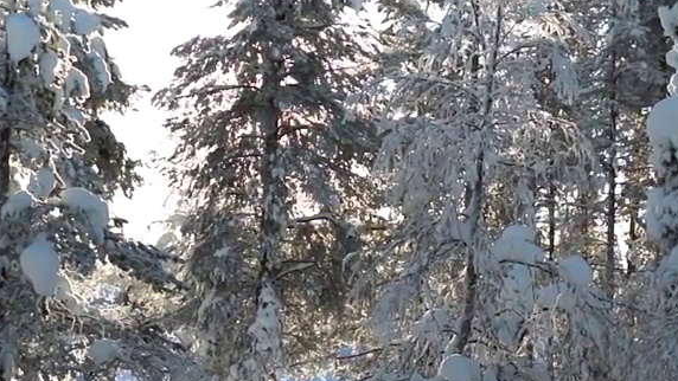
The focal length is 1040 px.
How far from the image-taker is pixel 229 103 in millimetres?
18935

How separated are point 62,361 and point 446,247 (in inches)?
165

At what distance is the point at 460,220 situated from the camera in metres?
10.2

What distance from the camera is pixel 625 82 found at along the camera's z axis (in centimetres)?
2041

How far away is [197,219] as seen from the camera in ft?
60.2

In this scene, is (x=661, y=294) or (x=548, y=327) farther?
(x=548, y=327)

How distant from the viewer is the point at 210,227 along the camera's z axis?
59.3 feet

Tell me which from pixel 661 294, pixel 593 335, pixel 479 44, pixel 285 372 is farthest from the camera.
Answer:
pixel 285 372

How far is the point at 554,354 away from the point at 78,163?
6023 millimetres

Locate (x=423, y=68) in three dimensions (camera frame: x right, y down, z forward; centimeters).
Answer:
(91, -130, 1111)

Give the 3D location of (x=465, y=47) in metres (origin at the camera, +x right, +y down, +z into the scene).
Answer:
(1.30, -1.47, 10.69)

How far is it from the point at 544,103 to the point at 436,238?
6641 mm

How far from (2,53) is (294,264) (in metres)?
8.14

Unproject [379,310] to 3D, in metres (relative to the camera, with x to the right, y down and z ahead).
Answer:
(0.42, 1.22, 10.53)

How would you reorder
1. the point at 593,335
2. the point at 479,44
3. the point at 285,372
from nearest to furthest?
the point at 593,335, the point at 479,44, the point at 285,372

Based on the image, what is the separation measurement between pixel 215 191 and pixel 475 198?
30.0 feet

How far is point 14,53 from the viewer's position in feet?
34.3

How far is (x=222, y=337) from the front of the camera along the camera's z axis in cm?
1794

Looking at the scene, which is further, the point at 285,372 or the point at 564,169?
the point at 285,372

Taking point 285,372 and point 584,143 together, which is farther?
point 285,372

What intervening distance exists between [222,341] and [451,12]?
355 inches

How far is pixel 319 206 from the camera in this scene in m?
18.5

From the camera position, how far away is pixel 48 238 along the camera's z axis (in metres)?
10.7
